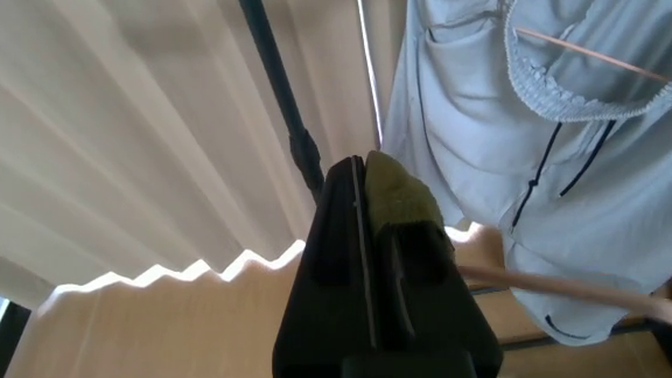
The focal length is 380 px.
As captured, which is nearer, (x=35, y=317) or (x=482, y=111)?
(x=482, y=111)

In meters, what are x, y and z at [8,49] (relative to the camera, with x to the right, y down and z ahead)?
(-0.532, -0.227, 0.607)

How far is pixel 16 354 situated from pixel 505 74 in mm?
1748

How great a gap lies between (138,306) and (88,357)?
22.7 centimetres

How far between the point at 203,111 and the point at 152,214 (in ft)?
1.288

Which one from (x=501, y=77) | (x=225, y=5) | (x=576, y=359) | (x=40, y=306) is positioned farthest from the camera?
(x=40, y=306)

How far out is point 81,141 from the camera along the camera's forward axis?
30.26 inches

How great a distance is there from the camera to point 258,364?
1164mm

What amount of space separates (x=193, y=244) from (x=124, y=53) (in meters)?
0.645

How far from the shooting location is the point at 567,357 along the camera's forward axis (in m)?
1.017

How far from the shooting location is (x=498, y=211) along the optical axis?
1.973ft

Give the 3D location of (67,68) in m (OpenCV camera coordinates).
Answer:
(-0.462, -0.208, 0.642)

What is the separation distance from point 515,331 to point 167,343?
3.615 ft

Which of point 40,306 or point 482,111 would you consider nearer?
point 482,111

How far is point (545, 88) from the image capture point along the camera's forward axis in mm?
407

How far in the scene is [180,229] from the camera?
107.0 centimetres

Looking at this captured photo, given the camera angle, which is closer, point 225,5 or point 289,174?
point 225,5

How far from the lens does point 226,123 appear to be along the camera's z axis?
78.6cm

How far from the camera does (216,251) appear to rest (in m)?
1.188

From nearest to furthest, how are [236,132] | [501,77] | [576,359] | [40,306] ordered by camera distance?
[501,77], [236,132], [576,359], [40,306]

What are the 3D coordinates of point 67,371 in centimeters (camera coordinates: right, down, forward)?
(-91.6, 62.3, 127.6)

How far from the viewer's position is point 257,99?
2.451ft

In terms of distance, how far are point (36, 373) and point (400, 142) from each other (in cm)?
147.8
